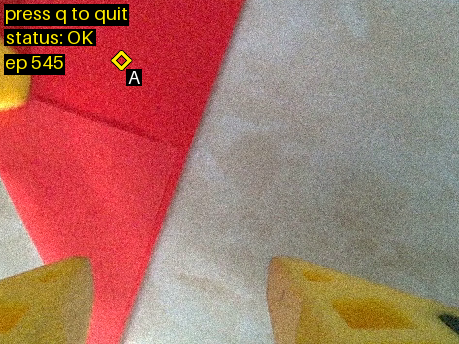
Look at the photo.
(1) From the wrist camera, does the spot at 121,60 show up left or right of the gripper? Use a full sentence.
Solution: Aligning the TCP with the spot at 121,60 requires a shift to the left.
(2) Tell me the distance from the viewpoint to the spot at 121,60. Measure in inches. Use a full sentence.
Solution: The camera is separated from the spot at 121,60 by 6.6 inches.
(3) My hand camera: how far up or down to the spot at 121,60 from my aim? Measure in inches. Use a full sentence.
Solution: From the hand camera's perspective, the spot at 121,60 is offset from the gripper centerline by 1.1 inches up.
